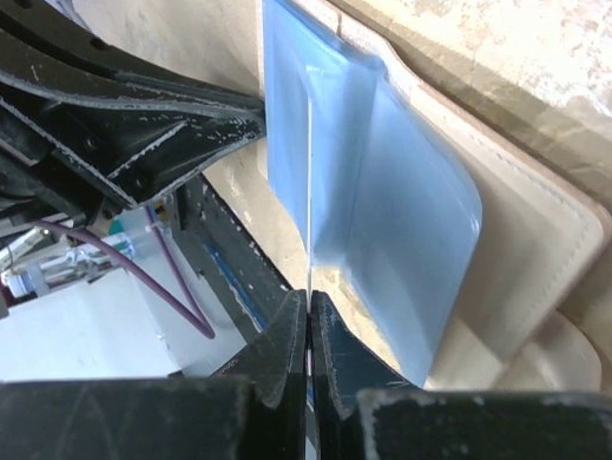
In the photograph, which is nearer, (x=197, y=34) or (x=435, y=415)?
(x=435, y=415)

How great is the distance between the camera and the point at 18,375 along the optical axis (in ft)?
8.301

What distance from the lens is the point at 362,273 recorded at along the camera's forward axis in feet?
0.591

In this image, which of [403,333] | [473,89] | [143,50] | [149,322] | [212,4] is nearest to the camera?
[473,89]

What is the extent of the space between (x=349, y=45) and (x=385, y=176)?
42 millimetres

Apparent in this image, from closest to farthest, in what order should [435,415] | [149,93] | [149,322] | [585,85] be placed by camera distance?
[435,415] → [585,85] → [149,93] → [149,322]

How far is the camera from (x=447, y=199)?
123mm

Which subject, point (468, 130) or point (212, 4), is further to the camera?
point (212, 4)

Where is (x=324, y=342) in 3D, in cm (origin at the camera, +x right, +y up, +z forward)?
(0.4, -2.3, 9.6)

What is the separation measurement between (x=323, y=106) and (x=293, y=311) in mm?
70

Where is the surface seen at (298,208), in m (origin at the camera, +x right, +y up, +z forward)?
(-0.003, 0.009, 0.206)

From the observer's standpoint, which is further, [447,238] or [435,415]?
[447,238]

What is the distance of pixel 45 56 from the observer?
7.48 inches

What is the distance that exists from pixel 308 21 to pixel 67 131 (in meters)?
0.118

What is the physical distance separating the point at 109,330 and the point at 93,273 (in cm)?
224.3

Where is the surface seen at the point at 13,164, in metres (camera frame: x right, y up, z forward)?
(-0.125, 0.028, 0.200)

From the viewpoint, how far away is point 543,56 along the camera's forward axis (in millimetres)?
104

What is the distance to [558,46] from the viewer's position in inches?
3.94

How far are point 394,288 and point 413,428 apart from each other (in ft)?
0.435

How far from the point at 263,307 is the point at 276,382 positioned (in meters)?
0.249

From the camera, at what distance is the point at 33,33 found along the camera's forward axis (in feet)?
0.629

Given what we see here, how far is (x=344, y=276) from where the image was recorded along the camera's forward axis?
0.199 meters

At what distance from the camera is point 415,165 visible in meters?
0.132
